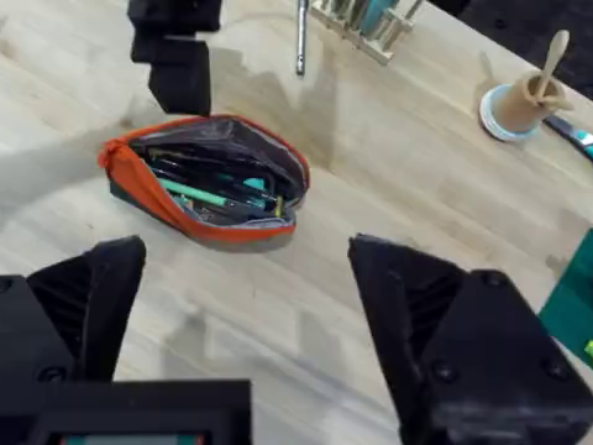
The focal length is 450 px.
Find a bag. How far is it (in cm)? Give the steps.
Pixel: (201, 221)
Opposite edges: (108, 178), (309, 178)
Size in pixels = 309 - 108 = 201 px
Actual size ≈ 22.2 cm
Distance from the camera = focal length * actual size / size in pixels = 450 * 22.2 / 201 = 49.7 cm
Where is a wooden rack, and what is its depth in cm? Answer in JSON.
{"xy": [362, 22], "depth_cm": 57.7}
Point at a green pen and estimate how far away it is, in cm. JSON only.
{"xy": [211, 195], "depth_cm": 50.5}
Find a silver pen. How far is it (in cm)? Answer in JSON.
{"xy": [300, 36], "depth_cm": 60.8}
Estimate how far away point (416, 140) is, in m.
0.601
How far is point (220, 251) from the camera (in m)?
0.529
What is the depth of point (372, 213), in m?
0.567
